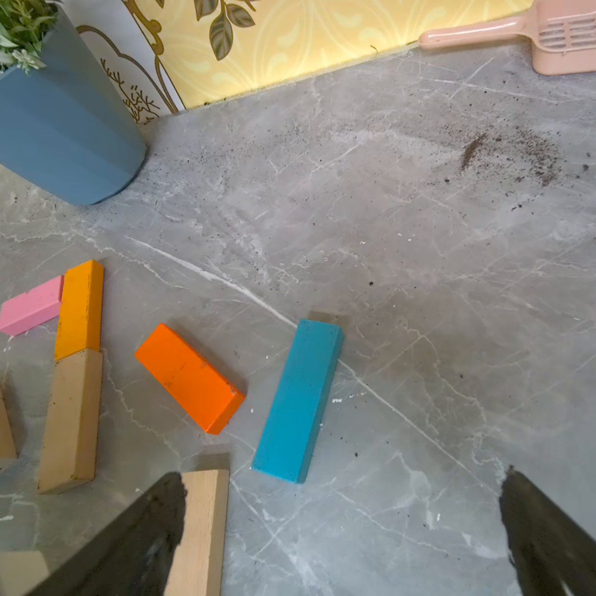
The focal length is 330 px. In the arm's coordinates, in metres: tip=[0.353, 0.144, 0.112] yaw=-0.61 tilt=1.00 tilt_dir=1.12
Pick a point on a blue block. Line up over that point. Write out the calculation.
Blue block: pixel (286, 445)
Spot straight below the gripper: (383, 499)
Error right in the picture ≈ -0.052 m
Error up in the picture ≈ 0.025 m
Picture right, in the arm's axes = (cos(yaw), sin(yaw)) = (cos(-0.61), sin(-0.61)) = (0.820, -0.573)
Picture up, in the arm's axes = (-sin(yaw), cos(yaw)) = (0.573, 0.820)
Move = error right × picture right + error up × picture up = -0.052 × (0.820, -0.573) + 0.025 × (0.573, 0.820) = (-0.028, 0.050) m
Goal = tip + move = (0.353, 0.144) + (-0.028, 0.050) = (0.325, 0.194) m
Distance to move = √((-0.028)² + 0.050²) = 0.057 m
Lined up before moving (within 0.02 m)? 0.057 ≥ 0.02, so no
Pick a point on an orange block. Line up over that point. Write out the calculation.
Orange block: pixel (207, 396)
Spot straight below the gripper: (383, 499)
Error right in the picture ≈ -0.110 m
Error up in the picture ≈ 0.054 m
Picture right, in the arm's axes = (cos(yaw), sin(yaw)) = (cos(-0.61), sin(-0.61)) = (0.820, -0.573)
Picture up, in the arm's axes = (-sin(yaw), cos(yaw)) = (0.573, 0.820)
Move = error right × picture right + error up × picture up = -0.110 × (0.820, -0.573) + 0.054 × (0.573, 0.820) = (-0.059, 0.107) m
Goal = tip + move = (0.353, 0.144) + (-0.059, 0.107) = (0.294, 0.251) m
Distance to move = √((-0.059)² + 0.107²) = 0.122 m
Lined up before moving (within 0.02 m)? 0.122 ≥ 0.02, so no
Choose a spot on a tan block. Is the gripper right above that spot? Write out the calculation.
Tan block: pixel (68, 458)
Spot straight below the gripper: (383, 499)
Error right in the picture ≈ -0.205 m
Error up in the picture ≈ 0.020 m
Picture right, in the arm's axes = (cos(yaw), sin(yaw)) = (cos(-0.61), sin(-0.61)) = (0.820, -0.573)
Picture up, in the arm's axes = (-sin(yaw), cos(yaw)) = (0.573, 0.820)
Move = error right × picture right + error up × picture up = -0.205 × (0.820, -0.573) + 0.020 × (0.573, 0.820) = (-0.157, 0.134) m
Goal = tip + move = (0.353, 0.144) + (-0.157, 0.134) = (0.196, 0.278) m
Distance to move = √((-0.157)² + 0.134²) = 0.206 m
Lined up (within 0.02 m)? 0.206 ≥ 0.02, so no
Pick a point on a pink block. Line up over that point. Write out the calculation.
Pink block: pixel (28, 309)
Spot straight below the gripper: (383, 499)
Error right in the picture ≈ -0.300 m
Error up in the picture ≈ 0.133 m
Picture right, in the arm's axes = (cos(yaw), sin(yaw)) = (cos(-0.61), sin(-0.61)) = (0.820, -0.573)
Picture up, in the arm's axes = (-sin(yaw), cos(yaw)) = (0.573, 0.820)
Move = error right × picture right + error up × picture up = -0.300 × (0.820, -0.573) + 0.133 × (0.573, 0.820) = (-0.170, 0.281) m
Goal = tip + move = (0.353, 0.144) + (-0.170, 0.281) = (0.183, 0.425) m
Distance to move = √((-0.170)² + 0.281²) = 0.328 m
Lined up before moving (within 0.02 m)? 0.328 ≥ 0.02, so no
